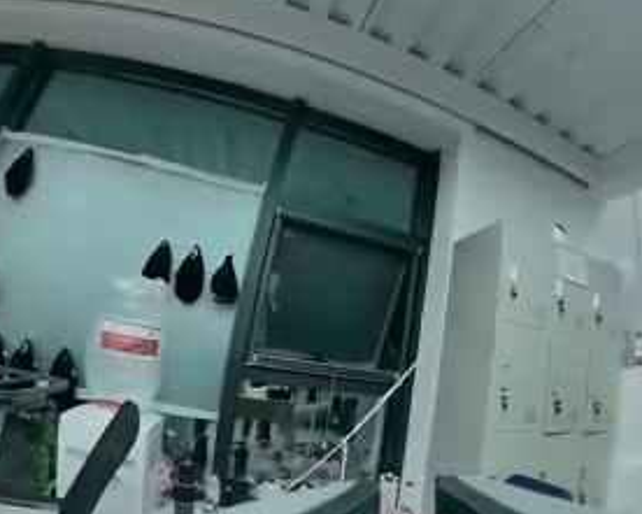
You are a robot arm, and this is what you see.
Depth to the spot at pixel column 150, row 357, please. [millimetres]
1195 mm
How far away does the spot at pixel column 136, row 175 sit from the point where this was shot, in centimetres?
190.2 cm
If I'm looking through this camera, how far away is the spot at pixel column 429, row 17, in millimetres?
1672 mm
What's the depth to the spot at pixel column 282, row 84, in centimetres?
202.5 cm
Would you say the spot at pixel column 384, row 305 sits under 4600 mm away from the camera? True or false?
true
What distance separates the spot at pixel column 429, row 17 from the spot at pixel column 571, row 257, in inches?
57.6 in
